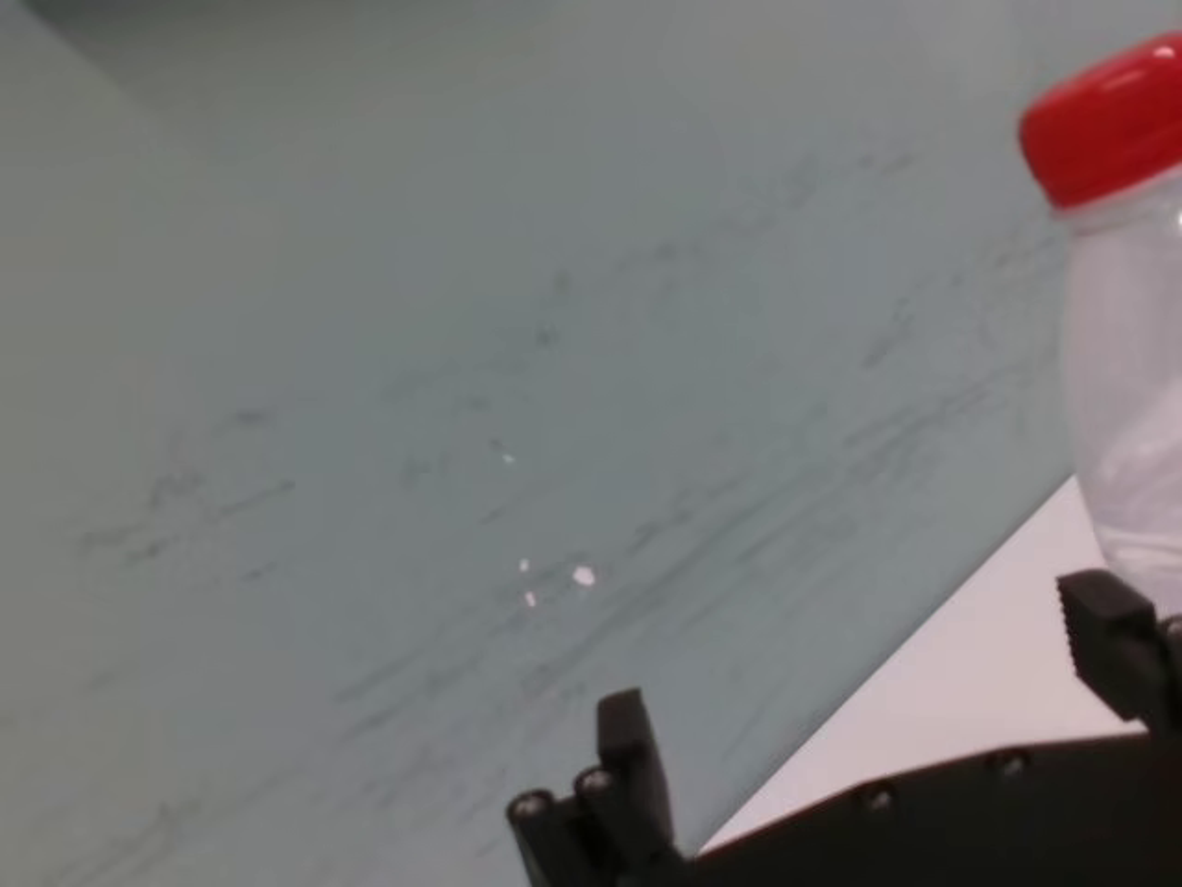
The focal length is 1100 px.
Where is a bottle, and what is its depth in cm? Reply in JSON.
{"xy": [1101, 137], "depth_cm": 18.0}
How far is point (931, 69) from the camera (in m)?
0.619
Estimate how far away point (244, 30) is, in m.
0.396
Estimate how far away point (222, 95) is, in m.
0.389
